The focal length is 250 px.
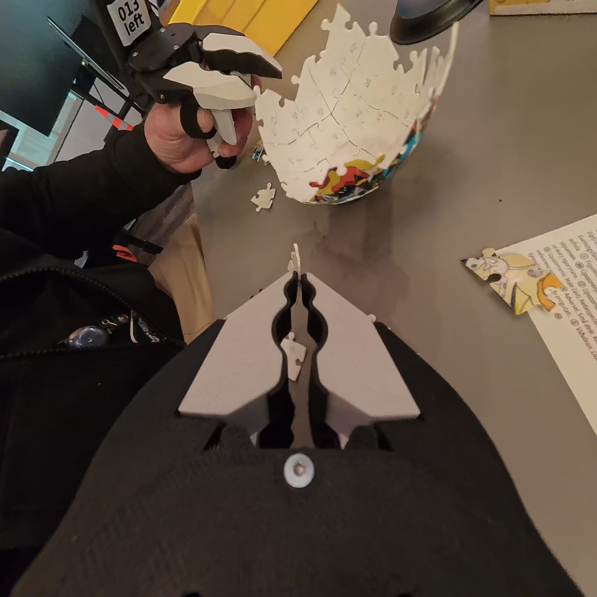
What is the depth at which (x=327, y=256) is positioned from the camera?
21.1 centimetres

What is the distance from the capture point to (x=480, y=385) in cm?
12.7

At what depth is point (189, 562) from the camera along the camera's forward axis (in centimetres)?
3.9

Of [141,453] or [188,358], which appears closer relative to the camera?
[141,453]

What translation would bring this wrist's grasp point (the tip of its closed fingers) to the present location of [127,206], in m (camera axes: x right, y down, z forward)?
(-0.248, -0.118, 0.209)

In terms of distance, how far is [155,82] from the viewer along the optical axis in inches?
8.78

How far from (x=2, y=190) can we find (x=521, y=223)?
535 mm

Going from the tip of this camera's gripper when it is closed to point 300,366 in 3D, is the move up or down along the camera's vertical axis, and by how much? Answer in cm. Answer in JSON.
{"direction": "down", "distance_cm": 6.8}

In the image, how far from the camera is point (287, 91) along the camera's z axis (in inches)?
12.94

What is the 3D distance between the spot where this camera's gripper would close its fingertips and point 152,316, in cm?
23.7

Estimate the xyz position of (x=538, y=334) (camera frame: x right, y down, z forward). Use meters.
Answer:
(0.115, 0.017, 0.119)

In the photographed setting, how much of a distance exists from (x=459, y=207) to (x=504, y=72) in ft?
0.322

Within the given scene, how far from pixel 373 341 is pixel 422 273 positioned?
97 mm

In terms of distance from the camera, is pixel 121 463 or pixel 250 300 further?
pixel 250 300

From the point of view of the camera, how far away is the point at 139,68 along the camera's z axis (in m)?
0.229

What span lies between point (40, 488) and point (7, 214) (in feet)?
1.101

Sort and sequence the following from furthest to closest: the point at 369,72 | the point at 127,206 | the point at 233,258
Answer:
the point at 127,206 → the point at 233,258 → the point at 369,72

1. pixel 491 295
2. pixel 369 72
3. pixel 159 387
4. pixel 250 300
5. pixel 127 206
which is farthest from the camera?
pixel 127 206

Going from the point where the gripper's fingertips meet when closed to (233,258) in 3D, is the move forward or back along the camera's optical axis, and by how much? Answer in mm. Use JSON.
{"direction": "forward", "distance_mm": 143}

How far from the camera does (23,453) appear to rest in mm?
187

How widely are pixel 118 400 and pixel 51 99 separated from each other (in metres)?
4.021

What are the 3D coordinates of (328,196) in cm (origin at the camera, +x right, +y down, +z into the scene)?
(1.9, -6.5, 16.0)

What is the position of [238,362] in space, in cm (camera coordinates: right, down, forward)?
(-1.8, 2.0, 7.8)

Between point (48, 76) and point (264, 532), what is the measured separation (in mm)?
4124

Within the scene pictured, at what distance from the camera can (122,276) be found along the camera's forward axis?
1.108ft

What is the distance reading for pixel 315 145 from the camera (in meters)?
0.186

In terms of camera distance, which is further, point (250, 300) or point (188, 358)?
point (250, 300)
